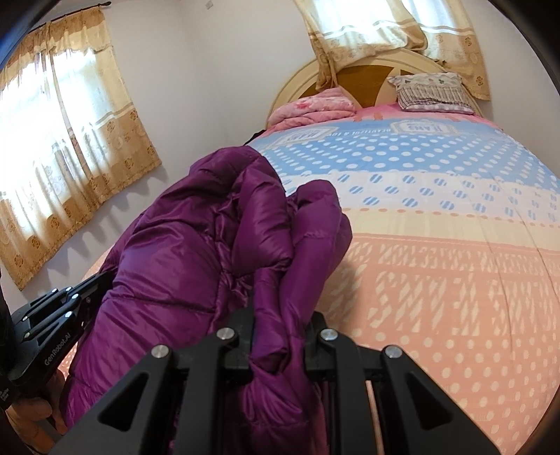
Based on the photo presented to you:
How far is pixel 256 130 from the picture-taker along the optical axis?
1954 mm

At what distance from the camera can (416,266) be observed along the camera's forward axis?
0.701 feet

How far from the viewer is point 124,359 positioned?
0.074 meters

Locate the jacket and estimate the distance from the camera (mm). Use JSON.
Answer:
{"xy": [196, 252], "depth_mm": 120}

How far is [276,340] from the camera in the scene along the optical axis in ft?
0.244

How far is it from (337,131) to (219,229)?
89.9cm

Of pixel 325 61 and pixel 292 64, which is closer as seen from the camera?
pixel 325 61

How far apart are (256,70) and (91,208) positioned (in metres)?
1.770

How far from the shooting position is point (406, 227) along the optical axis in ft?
0.885

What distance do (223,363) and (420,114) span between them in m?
1.354

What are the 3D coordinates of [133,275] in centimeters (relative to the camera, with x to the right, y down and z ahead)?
(-8.2, 2.1, 10.7)

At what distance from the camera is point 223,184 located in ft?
0.511

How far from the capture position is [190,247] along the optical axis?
0.120m

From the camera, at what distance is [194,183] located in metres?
0.146

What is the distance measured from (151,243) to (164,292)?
0.040 meters

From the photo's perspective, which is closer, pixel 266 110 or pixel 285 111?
pixel 285 111

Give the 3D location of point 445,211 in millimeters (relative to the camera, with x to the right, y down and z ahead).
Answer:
(279, -45, 262)

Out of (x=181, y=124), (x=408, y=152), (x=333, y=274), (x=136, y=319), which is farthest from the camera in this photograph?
(x=181, y=124)
